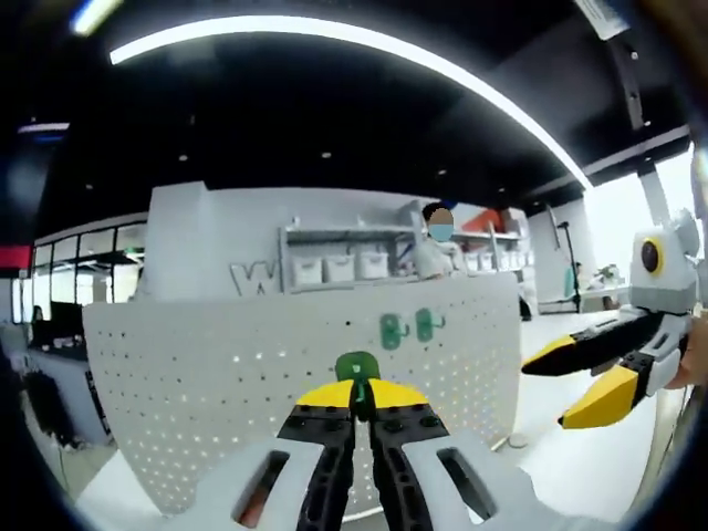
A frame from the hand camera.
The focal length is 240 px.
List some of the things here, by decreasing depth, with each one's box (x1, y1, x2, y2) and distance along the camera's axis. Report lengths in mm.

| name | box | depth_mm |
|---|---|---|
| white storage bin | [510, 251, 525, 271] | 3430 |
| white storage bin | [498, 252, 510, 271] | 3364 |
| white storage bin | [479, 253, 493, 271] | 3084 |
| white metal shelf | [451, 230, 520, 242] | 2943 |
| white metal shelf | [284, 226, 414, 244] | 2642 |
| white storage bin | [357, 251, 389, 280] | 2310 |
| white storage bin | [323, 254, 355, 282] | 2255 |
| white storage bin | [292, 257, 323, 285] | 2114 |
| white pegboard | [84, 274, 521, 517] | 185 |

